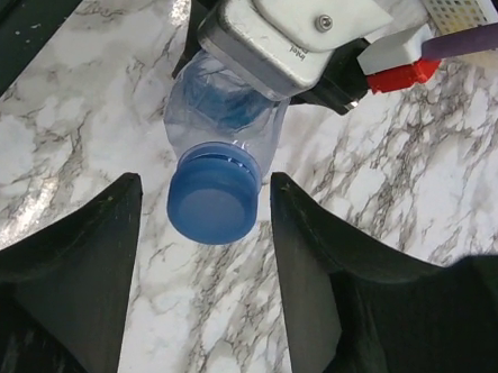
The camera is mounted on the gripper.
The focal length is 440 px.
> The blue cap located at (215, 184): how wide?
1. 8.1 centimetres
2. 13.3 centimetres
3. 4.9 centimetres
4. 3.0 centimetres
4. 3.0 centimetres
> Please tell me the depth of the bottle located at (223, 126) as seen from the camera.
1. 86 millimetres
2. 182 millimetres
2. 182 millimetres
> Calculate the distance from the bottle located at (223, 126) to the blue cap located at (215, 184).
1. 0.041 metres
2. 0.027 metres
1. 0.041 metres
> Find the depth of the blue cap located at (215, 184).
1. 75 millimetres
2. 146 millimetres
2. 146 millimetres
